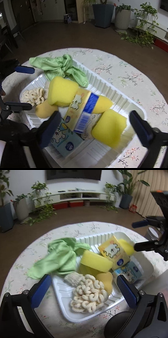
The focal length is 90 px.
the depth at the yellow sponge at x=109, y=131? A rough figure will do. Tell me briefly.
Close to 137 millimeters.
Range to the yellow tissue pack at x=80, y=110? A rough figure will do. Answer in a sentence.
It's 137 millimeters away.
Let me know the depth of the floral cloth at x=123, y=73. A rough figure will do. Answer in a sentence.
I'd estimate 241 millimeters.
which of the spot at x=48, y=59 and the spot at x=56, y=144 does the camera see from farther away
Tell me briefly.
Probably the spot at x=48, y=59.
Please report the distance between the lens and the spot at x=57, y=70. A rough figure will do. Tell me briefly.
Around 207 millimeters.
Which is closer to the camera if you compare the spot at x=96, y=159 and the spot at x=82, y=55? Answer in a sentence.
The spot at x=96, y=159 is nearer.
